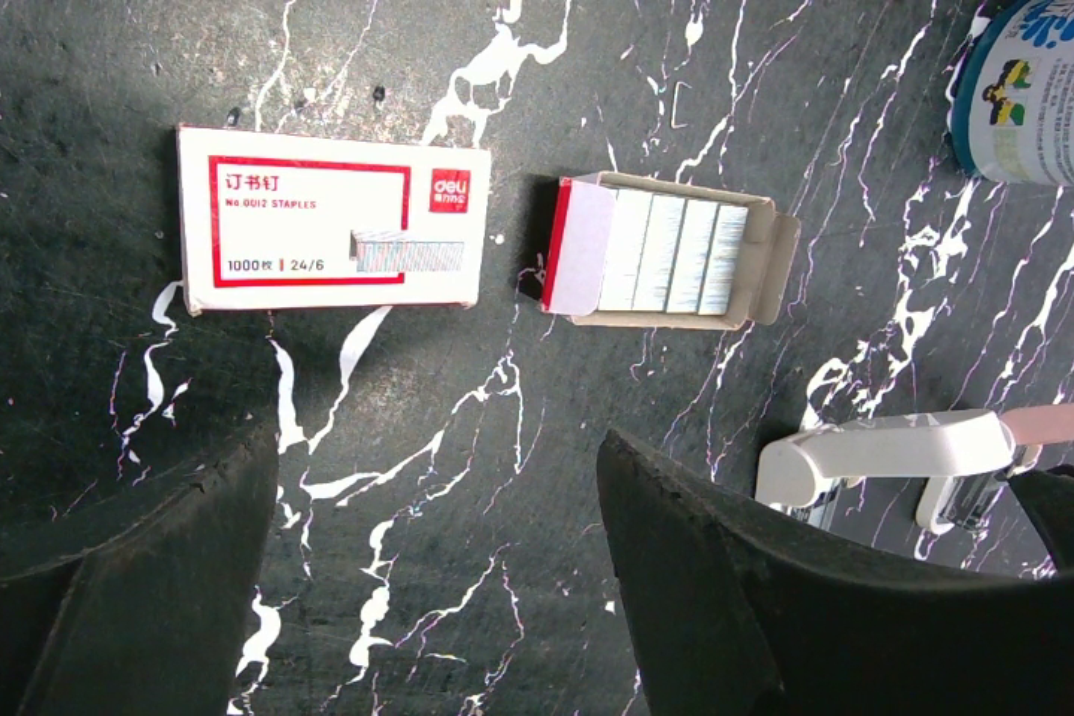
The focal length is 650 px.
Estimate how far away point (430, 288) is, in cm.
15.5
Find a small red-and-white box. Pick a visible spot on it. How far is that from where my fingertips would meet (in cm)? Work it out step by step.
Where the fingertips would meet: at (434, 441), depth ~ 14.9 cm
Small red-and-white box: at (331, 223), depth ~ 14.0 cm
Ahead = object depth - fingertip depth = 14.0 - 14.9 = -0.9 cm
Right of the fingertips ~ -2.2 cm
Down from the fingertips ~ -4.8 cm
Total distance = sqrt(ahead**2 + right**2 + down**2) = sqrt((-0.9)**2 + (-2.2)**2 + (-4.8)**2) = 5.4 cm
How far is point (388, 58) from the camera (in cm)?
15.0
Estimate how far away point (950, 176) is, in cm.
24.7
